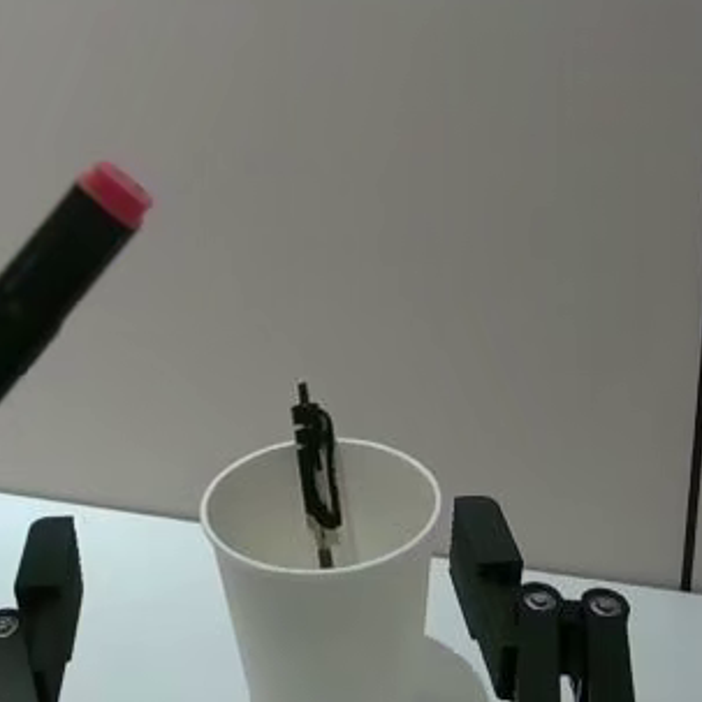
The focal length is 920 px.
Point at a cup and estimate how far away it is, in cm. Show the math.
Position in the image: (327, 601)
Edges: (220, 574), (426, 585)
Apparent span = sqrt((426 - 220)**2 + (585 - 574)**2) = 206 px
True span ~ 7.1 cm
Depth = focal length * true span / apparent span = 920 * 7.1 / 206 = 31.7 cm
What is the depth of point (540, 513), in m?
0.45
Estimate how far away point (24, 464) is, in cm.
56.2
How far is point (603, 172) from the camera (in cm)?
37.8
